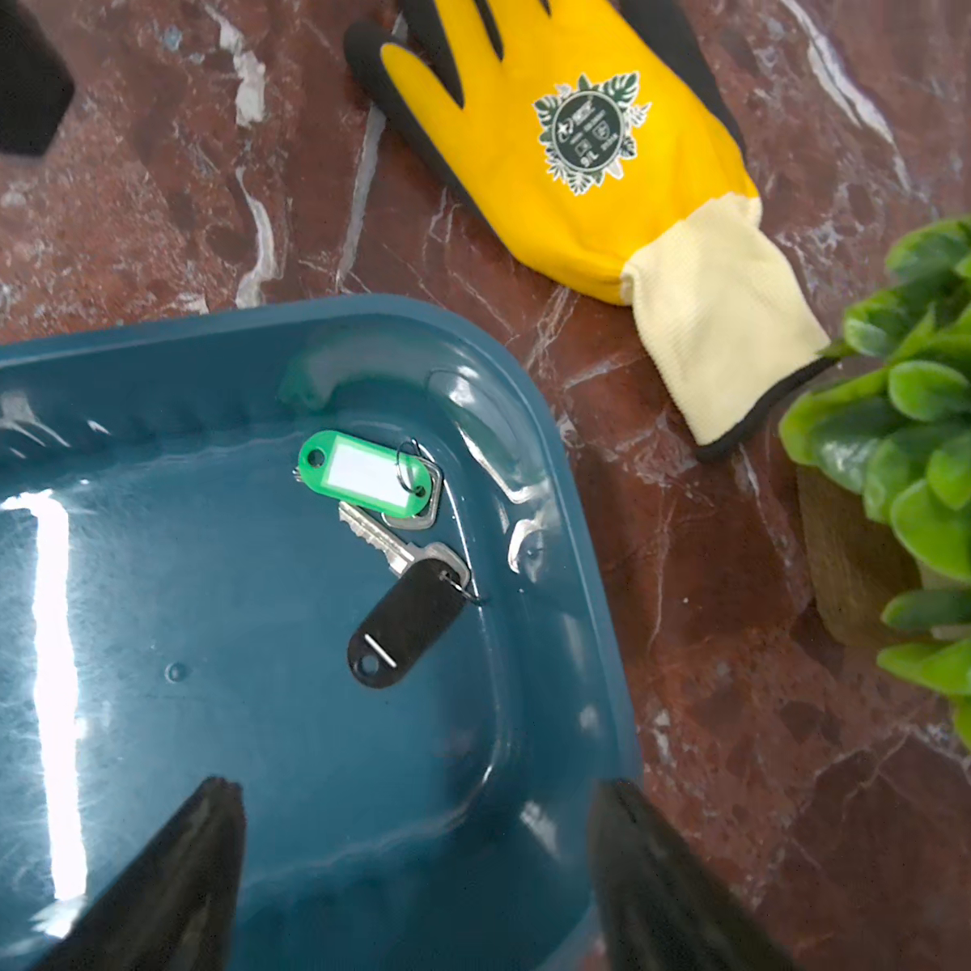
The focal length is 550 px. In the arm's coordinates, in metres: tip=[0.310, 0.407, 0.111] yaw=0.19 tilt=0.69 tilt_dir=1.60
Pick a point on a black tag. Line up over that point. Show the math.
Black tag: pixel (406, 623)
Where the gripper would land: (379, 709)
Error right in the image ≈ 0.008 m
Error up in the image ≈ 0.027 m
Image right, in the arm's axes = (cos(yaw), sin(yaw)) = (cos(0.19), sin(0.19)) = (0.982, 0.189)
Image up, in the arm's axes = (-sin(yaw), cos(yaw)) = (-0.189, 0.982)
Move = error right * image right + error up * image up = 0.008 * (0.982, 0.189) + 0.027 * (-0.189, 0.982) = (0.003, 0.028) m
New position = tip + move = (0.310, 0.407) + (0.003, 0.028) = (0.313, 0.435) m
Length of the move = sqrt(0.003^2 + 0.028^2) = 0.028 m
Lined up before the move (within 0.02 m)? 0.028 >= 0.02, so no
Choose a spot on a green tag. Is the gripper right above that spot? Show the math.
Green tag: pixel (368, 476)
Where the gripper would land: (379, 709)
Error right in the image ≈ -0.007 m
Error up in the image ≈ 0.075 m
Image right, in the arm's axes = (cos(yaw), sin(yaw)) = (cos(0.19), sin(0.19)) = (0.982, 0.189)
Image up, in the arm's axes = (-sin(yaw), cos(yaw)) = (-0.189, 0.982)
Move = error right * image right + error up * image up = -0.007 * (0.982, 0.189) + 0.075 * (-0.189, 0.982) = (-0.021, 0.072) m
New position = tip + move = (0.310, 0.407) + (-0.021, 0.072) = (0.289, 0.479) m
Length of the move = sqrt((-0.021)^2 + 0.072^2) = 0.075 m
Lined up (within 0.02 m)? 0.075 >= 0.02, so no
